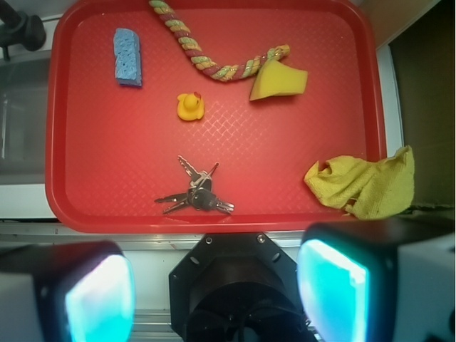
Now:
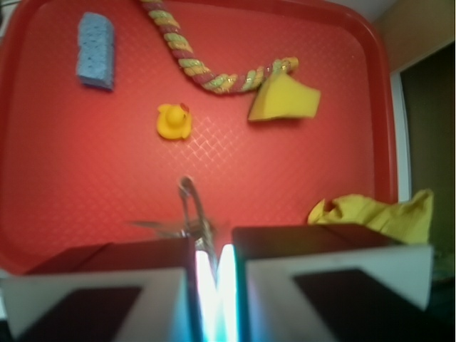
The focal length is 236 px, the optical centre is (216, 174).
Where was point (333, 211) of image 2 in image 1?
[326, 170]
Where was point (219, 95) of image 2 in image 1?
[225, 83]
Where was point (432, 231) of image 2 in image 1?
[426, 187]
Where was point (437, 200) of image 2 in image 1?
[427, 159]
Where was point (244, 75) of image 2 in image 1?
[244, 64]
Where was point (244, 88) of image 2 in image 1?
[244, 75]
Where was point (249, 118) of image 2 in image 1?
[250, 99]
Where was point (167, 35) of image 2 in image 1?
[180, 39]
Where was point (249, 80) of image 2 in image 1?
[247, 68]
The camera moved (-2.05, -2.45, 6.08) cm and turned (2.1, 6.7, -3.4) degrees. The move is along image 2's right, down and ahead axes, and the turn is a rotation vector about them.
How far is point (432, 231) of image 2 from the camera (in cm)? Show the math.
Same point in image 1: (426, 187)
Lens distortion: too large to triangulate
Depth by eye ≈ 26.0 cm
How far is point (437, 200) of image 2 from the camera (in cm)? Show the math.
Same point in image 1: (427, 159)
Lens distortion: too large to triangulate
Depth by eye ≈ 25.5 cm
